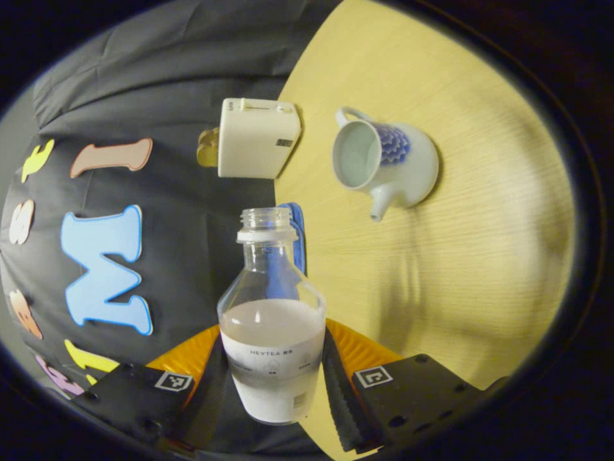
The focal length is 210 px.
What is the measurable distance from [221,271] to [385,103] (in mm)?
501

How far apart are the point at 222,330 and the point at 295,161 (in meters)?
0.43

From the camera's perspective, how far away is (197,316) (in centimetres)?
40.7

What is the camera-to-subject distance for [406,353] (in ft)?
0.58

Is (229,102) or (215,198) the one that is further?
(215,198)

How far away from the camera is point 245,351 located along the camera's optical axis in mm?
84

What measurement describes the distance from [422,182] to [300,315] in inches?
5.52

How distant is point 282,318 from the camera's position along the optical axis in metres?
0.09

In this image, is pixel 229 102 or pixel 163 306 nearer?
pixel 229 102

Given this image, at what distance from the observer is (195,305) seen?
41.1 cm

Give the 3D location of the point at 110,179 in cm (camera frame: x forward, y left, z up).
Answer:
(36.7, 55.4, 17.9)

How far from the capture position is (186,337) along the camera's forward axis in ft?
1.25

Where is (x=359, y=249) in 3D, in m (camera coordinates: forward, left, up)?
(0.283, -0.076, -0.030)

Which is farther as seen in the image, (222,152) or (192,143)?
(192,143)

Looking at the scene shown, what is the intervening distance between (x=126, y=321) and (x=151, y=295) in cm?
12.8

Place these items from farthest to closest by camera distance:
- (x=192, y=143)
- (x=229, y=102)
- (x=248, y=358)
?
(x=192, y=143) > (x=229, y=102) > (x=248, y=358)

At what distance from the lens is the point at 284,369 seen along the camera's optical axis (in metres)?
0.09

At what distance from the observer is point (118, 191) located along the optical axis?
37.5 cm

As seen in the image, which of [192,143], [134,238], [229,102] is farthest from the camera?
[192,143]

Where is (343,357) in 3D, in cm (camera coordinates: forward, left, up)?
(8.9, -2.3, -7.6)

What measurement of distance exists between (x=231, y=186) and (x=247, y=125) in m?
0.24

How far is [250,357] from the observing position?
0.08 meters

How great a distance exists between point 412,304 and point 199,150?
19.14 inches
